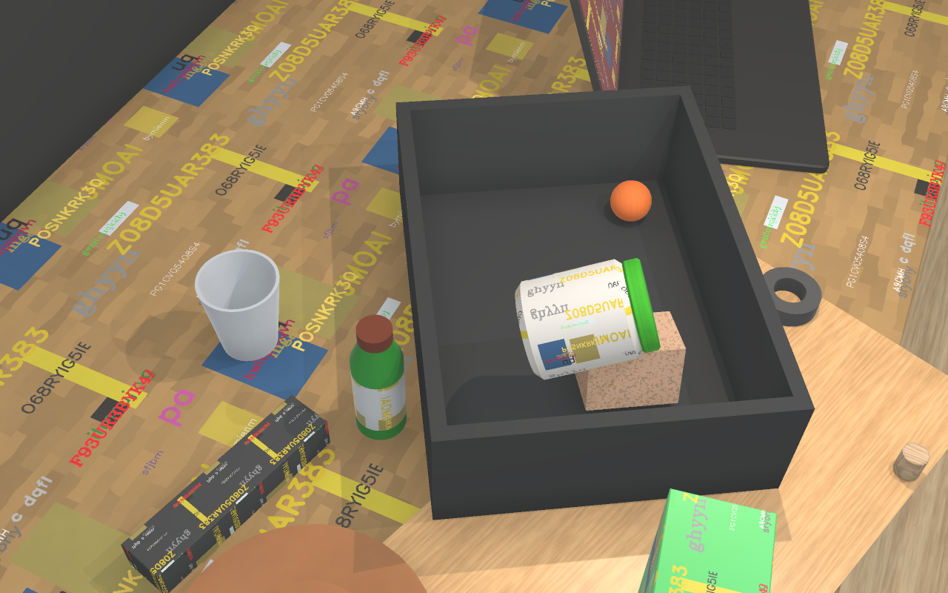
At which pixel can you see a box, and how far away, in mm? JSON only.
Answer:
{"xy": [226, 494], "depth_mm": 876}

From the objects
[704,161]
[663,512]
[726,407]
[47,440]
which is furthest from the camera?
[704,161]

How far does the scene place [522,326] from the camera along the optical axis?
0.86 m

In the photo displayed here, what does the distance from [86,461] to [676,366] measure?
52.1 cm

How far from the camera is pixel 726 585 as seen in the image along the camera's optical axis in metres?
0.61

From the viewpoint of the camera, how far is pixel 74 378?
3.252 feet

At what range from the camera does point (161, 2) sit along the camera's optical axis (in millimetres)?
1243

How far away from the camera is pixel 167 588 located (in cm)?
85.0

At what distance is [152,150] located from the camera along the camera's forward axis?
3.921 feet

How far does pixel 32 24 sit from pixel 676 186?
671 mm

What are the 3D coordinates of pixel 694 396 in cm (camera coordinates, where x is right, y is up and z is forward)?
(20.2, -9.1, 98.6)

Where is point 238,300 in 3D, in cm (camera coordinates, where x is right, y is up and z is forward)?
(-22.3, -0.4, 101.9)

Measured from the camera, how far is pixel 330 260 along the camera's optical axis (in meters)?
1.09

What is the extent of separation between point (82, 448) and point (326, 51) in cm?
59.8

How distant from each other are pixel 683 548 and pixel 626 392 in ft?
1.08

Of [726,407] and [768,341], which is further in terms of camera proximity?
[768,341]

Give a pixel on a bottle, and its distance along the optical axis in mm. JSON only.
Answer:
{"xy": [378, 379], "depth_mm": 886}

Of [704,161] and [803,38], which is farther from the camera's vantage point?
[803,38]

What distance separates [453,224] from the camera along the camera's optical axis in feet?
3.68
